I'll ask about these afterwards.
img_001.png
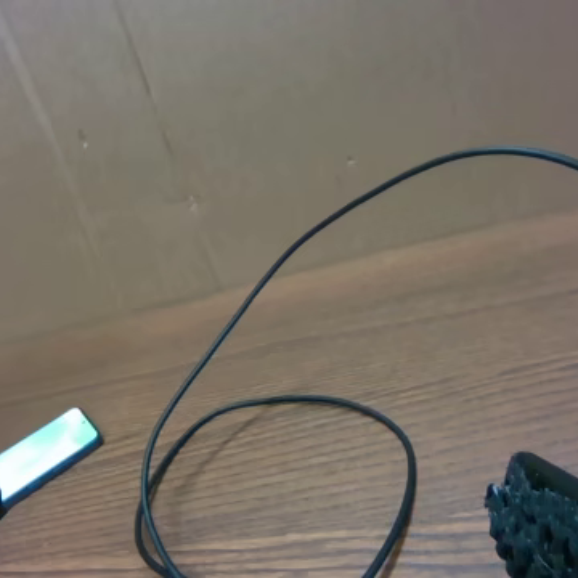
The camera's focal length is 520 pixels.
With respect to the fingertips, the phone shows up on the left side of the frame.
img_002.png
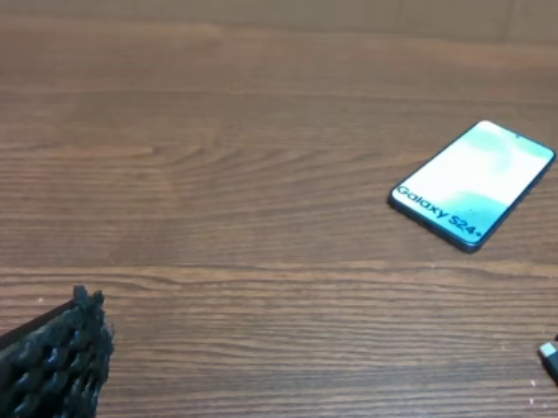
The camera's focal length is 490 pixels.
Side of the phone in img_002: right.
